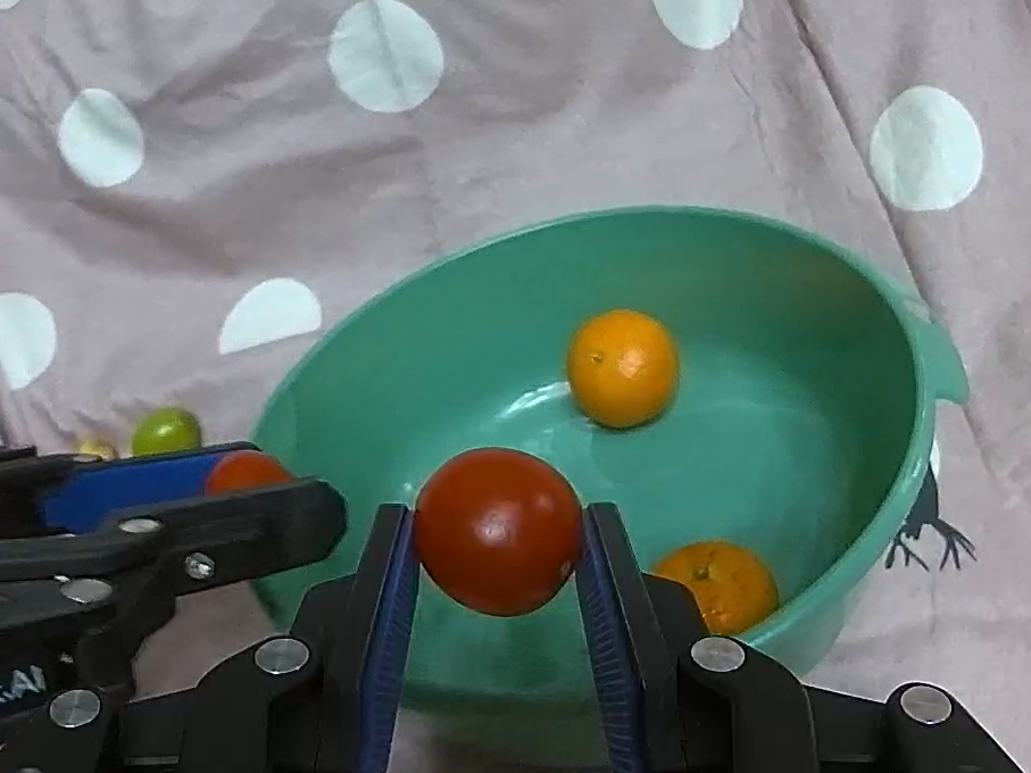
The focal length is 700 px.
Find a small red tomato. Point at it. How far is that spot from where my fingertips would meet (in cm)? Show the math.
Where the fingertips would meet: at (505, 528), depth ≈ 12.9 cm
Small red tomato: at (499, 540), depth ≈ 10.5 cm
Forward = object depth − fingertip depth = 10.5 − 12.9 = -2.4 cm
Right of the fingertips ≈ -0.1 cm
Down from the fingertips ≈ -0.5 cm
Total distance = √(forward² + right² + down²) = √((-2.4)² + (-0.1)² + (-0.5)²) = 2.5 cm
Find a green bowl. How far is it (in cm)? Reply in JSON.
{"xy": [789, 443], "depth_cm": 23.9}
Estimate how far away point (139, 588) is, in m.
0.092
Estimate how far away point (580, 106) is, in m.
0.409
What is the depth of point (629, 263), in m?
0.279
